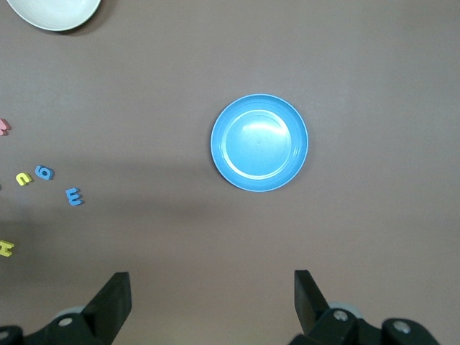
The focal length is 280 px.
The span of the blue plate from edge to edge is 0.197m.
